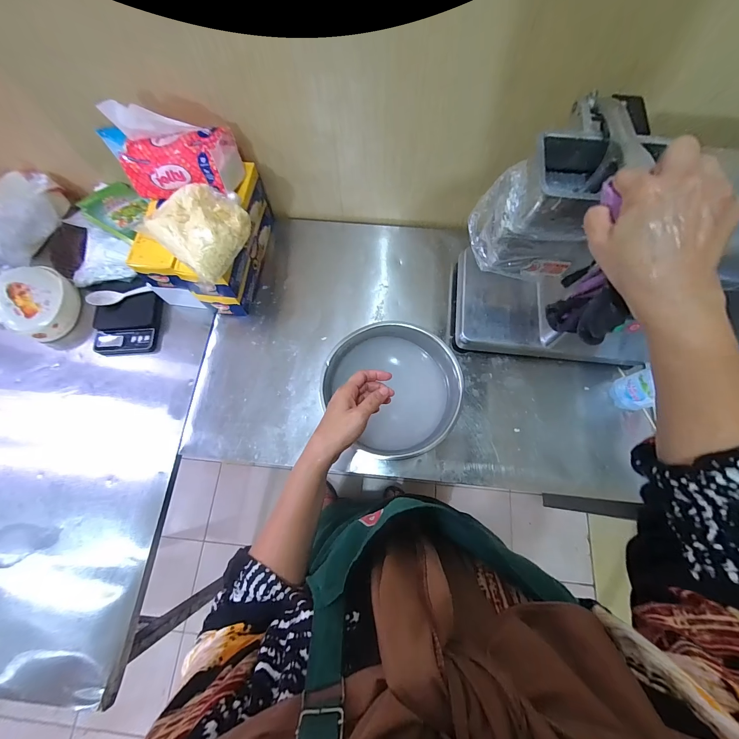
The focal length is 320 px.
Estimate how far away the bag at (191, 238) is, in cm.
57.1
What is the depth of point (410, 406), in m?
0.598
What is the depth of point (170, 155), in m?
0.526
